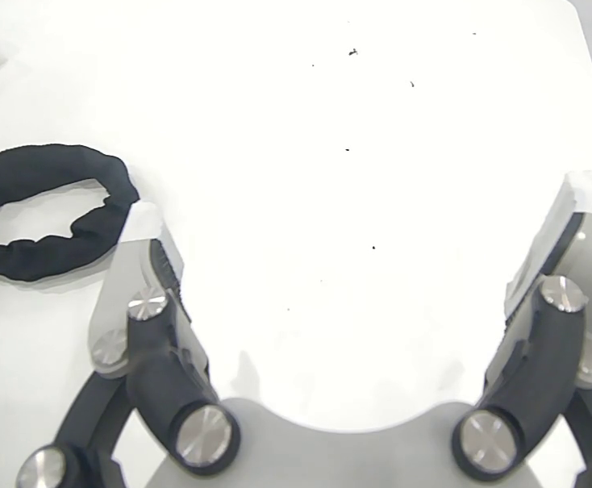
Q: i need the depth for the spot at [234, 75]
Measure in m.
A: 0.349m
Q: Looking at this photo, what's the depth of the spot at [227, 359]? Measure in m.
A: 0.248m
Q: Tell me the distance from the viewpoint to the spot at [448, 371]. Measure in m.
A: 0.240m
